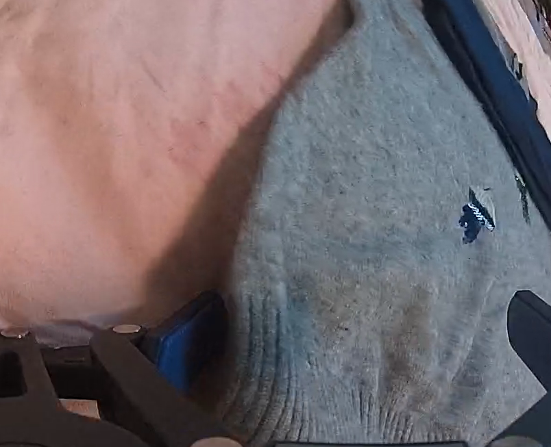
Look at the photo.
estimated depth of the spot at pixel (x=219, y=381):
137 millimeters.
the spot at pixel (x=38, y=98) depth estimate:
124 millimeters.
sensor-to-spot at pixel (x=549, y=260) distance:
466 millimeters.
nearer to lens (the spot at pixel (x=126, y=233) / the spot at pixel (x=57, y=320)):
The spot at pixel (x=57, y=320).
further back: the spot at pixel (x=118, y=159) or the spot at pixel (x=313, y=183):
The spot at pixel (x=313, y=183).
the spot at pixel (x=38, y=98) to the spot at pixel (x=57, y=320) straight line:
57 millimeters.
